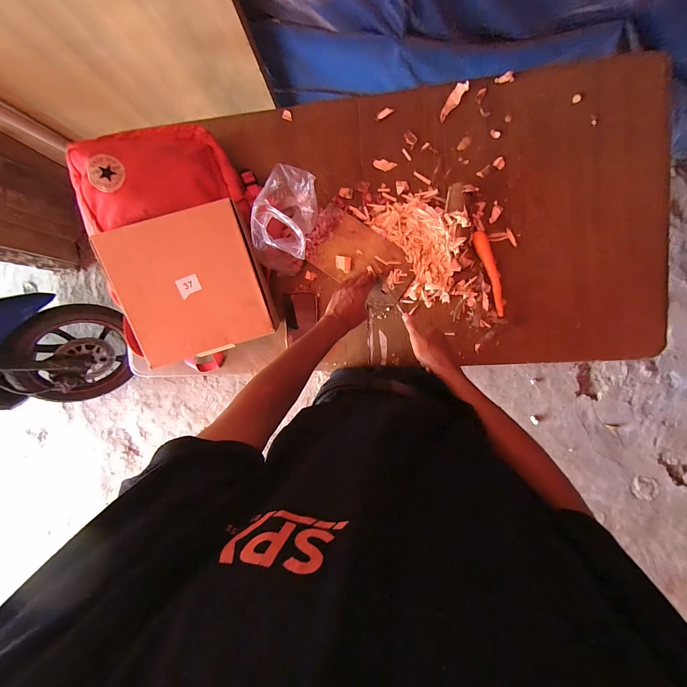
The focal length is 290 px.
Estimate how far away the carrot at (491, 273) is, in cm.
61.3
